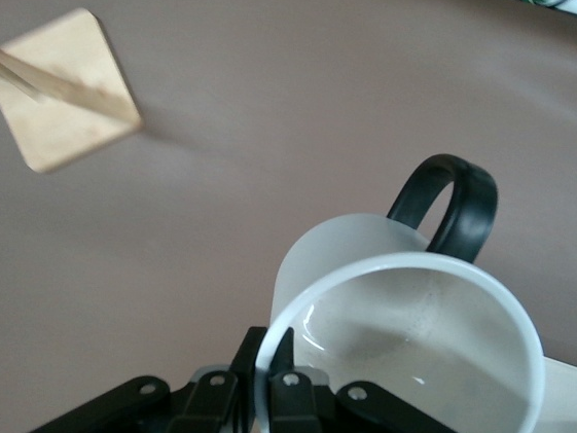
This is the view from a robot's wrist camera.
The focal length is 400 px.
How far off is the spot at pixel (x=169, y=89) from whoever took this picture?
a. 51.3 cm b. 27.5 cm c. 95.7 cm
a.
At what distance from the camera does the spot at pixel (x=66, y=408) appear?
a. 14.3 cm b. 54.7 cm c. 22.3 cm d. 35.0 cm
b.
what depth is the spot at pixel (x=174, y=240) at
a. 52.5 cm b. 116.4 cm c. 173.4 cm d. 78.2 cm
a.
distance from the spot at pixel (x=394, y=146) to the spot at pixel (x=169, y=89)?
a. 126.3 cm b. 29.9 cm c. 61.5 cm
b.
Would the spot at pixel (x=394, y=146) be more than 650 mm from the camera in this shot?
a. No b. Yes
a.
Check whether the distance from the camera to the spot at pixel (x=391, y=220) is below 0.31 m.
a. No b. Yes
b.
